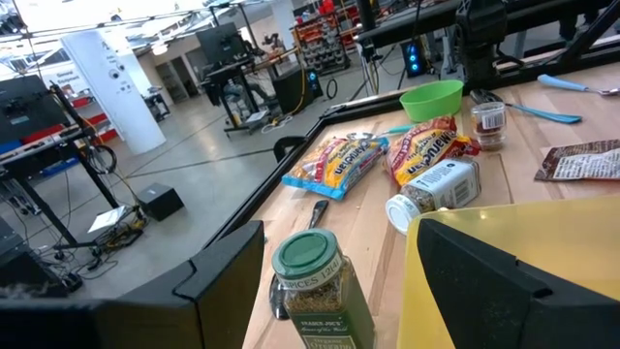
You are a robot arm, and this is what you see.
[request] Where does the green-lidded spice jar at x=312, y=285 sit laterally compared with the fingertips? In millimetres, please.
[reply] 11 millimetres to the left.
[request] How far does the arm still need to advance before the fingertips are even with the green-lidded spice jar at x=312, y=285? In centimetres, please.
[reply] 6.7 centimetres.
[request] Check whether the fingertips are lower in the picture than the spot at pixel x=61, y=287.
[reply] No.
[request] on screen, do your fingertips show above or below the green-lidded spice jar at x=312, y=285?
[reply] Above.
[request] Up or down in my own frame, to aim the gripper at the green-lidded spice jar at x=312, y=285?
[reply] Down.
